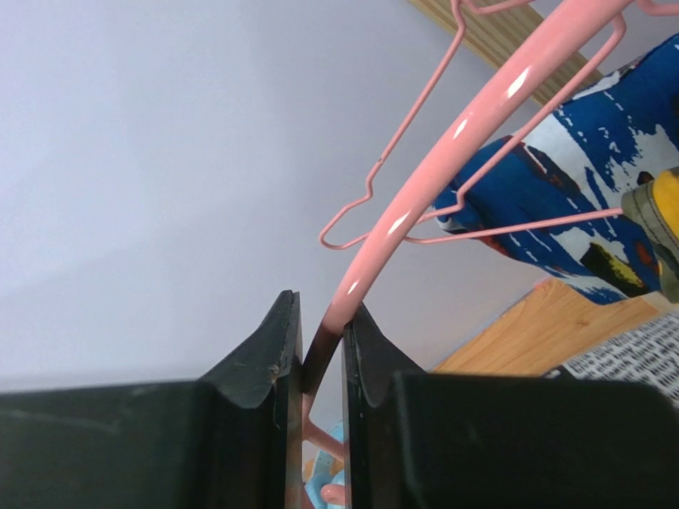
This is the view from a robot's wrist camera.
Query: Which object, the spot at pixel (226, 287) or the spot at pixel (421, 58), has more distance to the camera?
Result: The spot at pixel (226, 287) is further.
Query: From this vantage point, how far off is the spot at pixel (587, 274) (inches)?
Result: It's roughly 15.0 in from the lens.
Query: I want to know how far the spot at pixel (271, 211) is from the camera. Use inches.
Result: Close to 22.2 in.
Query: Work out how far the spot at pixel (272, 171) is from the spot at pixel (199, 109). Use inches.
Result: Somewhere around 4.2 in.
